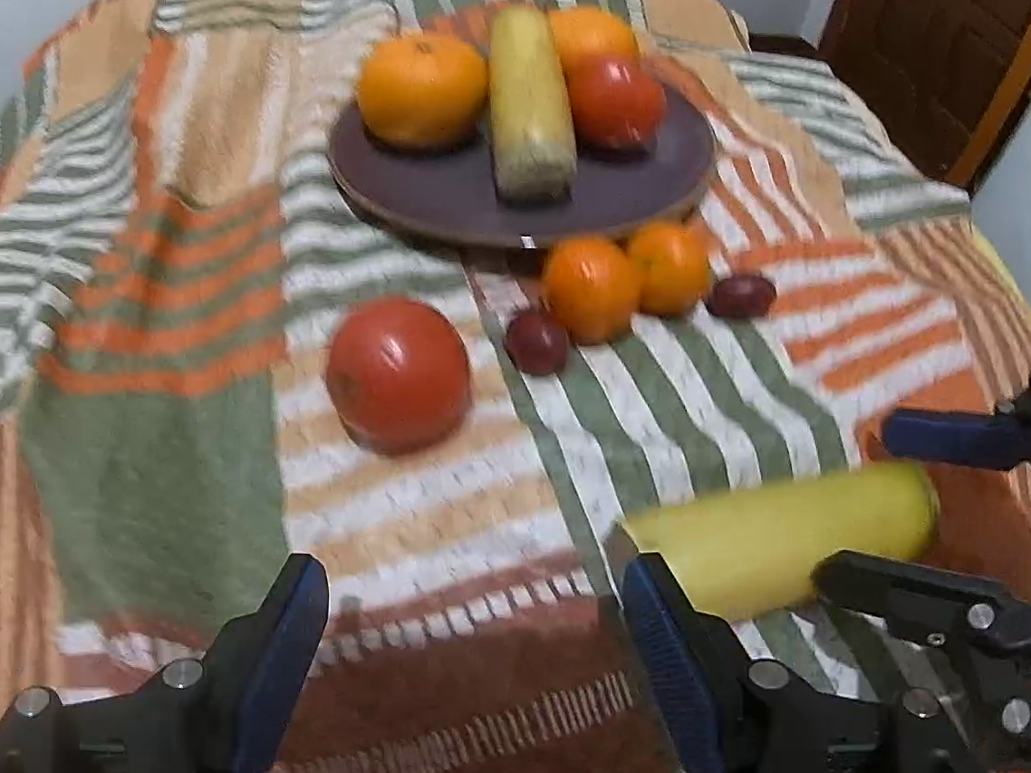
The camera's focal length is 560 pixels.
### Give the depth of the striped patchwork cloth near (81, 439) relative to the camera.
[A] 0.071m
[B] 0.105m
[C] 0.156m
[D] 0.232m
C

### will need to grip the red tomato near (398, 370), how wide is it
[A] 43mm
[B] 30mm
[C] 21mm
A

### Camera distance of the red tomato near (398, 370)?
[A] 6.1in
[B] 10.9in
A

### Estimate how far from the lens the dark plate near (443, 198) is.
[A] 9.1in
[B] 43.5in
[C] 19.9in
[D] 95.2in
A

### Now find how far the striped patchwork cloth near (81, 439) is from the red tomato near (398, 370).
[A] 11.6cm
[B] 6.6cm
A

